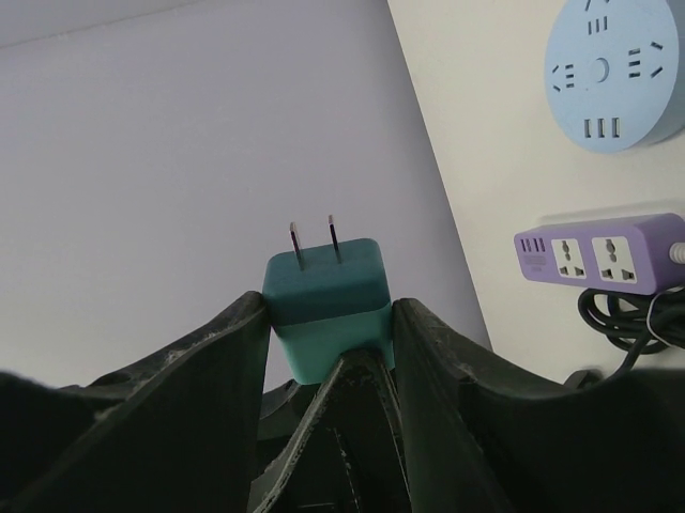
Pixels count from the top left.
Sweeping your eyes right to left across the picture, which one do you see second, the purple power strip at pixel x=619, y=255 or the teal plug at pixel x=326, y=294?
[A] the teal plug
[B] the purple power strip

A

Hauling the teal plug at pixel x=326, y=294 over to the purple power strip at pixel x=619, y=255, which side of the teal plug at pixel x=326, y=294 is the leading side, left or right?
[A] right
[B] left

A

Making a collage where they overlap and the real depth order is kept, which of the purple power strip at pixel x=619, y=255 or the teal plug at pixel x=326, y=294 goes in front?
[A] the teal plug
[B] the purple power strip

A

